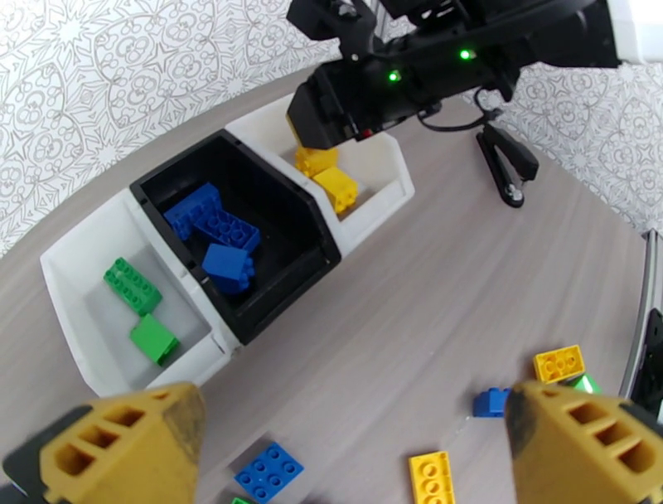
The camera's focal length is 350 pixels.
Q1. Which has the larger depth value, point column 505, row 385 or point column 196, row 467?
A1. point column 505, row 385

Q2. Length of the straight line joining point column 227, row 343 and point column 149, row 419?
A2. 7.7 inches

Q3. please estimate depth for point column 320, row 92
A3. 10.1 inches

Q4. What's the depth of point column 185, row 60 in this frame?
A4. 16.4 inches

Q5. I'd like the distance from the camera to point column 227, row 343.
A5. 9.8 inches

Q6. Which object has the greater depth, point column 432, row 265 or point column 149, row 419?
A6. point column 432, row 265

